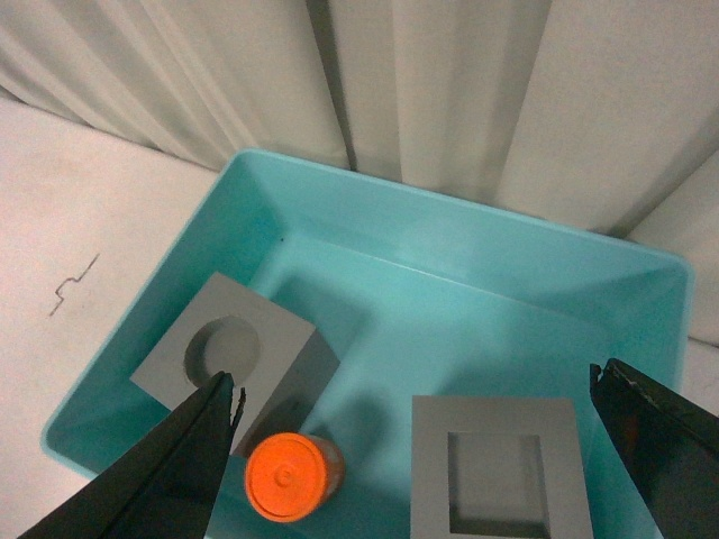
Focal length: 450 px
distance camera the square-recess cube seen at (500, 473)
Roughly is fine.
Approximately 24 centimetres
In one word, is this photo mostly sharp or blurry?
Sharp
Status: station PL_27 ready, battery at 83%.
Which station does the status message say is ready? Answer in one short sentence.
The station that is ready is PL_27.
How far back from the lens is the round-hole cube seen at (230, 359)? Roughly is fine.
Approximately 29 centimetres
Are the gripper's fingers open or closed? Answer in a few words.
The fingers are open.
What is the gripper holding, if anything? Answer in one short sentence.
The gripper isn't holding anything.
